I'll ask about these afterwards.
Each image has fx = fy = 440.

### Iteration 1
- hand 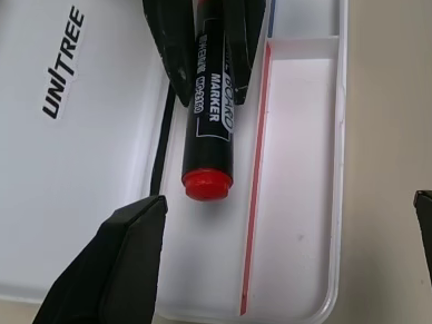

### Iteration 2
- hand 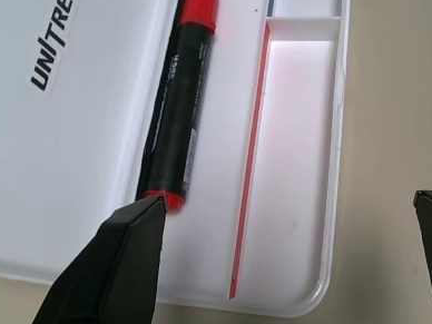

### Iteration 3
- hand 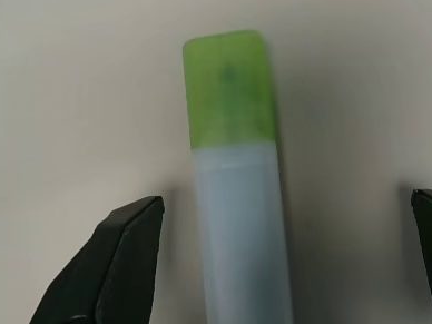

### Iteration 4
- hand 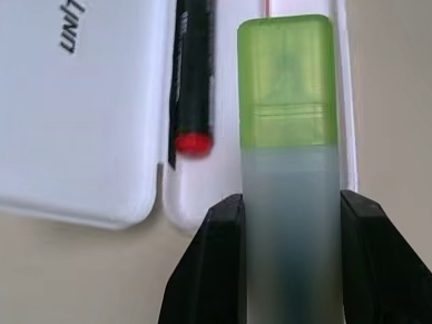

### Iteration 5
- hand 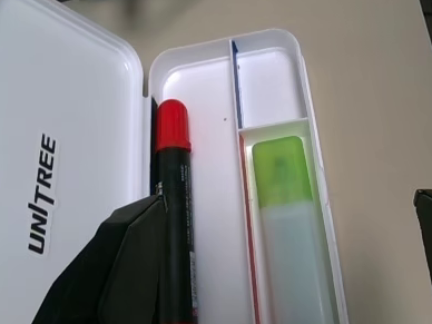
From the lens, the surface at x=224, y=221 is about 8.5 inches away.
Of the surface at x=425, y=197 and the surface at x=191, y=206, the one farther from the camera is the surface at x=191, y=206.
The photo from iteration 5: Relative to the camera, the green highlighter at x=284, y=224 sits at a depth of 8.3 inches.
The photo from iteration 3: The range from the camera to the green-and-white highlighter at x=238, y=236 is 5.0 inches.
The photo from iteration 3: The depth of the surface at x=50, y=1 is 6.2 inches.
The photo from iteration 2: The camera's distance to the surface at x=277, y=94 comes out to 8.5 inches.
